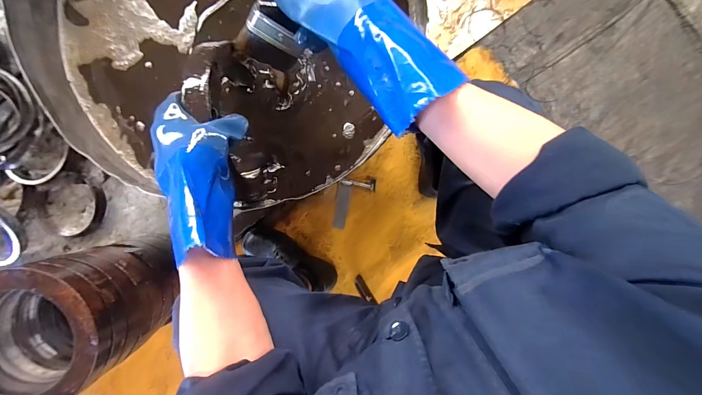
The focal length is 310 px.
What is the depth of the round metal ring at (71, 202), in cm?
80.2
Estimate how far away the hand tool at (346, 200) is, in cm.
83.9
